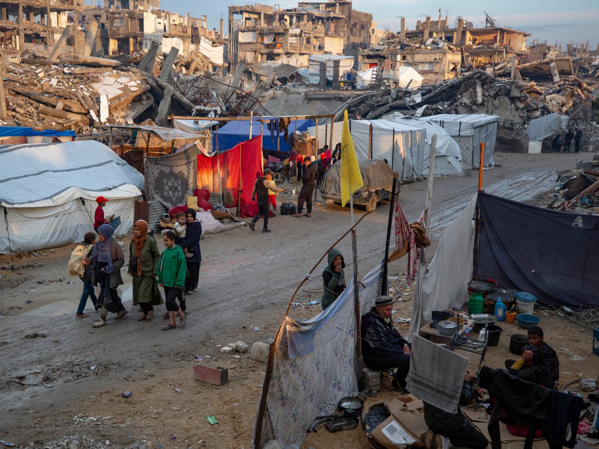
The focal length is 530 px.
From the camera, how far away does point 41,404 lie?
5319 millimetres

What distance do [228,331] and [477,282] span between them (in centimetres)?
416

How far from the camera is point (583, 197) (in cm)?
1472

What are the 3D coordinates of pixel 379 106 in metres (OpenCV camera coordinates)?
(5.04, -7.38, 33.30)

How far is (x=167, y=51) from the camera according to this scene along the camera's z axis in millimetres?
49593

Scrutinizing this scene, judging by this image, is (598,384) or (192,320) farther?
(192,320)

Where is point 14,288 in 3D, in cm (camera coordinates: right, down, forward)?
(-483, 109, 907)

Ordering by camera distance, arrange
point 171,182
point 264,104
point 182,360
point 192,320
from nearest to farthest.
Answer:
point 182,360, point 192,320, point 171,182, point 264,104

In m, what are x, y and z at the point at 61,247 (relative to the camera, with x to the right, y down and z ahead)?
(-5.07, 0.49, 11.41)

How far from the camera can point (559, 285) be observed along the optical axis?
28.1 ft

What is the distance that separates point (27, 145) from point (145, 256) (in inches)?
294

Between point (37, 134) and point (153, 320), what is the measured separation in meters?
12.3

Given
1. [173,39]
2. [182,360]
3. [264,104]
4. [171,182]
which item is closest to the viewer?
[182,360]

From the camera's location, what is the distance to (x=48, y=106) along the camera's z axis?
79.4 ft

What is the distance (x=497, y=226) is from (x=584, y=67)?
201 feet

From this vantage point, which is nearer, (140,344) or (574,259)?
(140,344)

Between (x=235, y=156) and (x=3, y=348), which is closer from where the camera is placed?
(x=3, y=348)

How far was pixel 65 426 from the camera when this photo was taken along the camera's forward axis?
15.8 feet

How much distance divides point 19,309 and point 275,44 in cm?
5305

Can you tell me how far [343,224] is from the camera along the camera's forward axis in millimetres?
14184

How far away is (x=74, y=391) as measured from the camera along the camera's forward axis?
562 cm

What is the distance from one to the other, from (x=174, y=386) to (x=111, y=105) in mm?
23338

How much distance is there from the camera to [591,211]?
45.2 feet
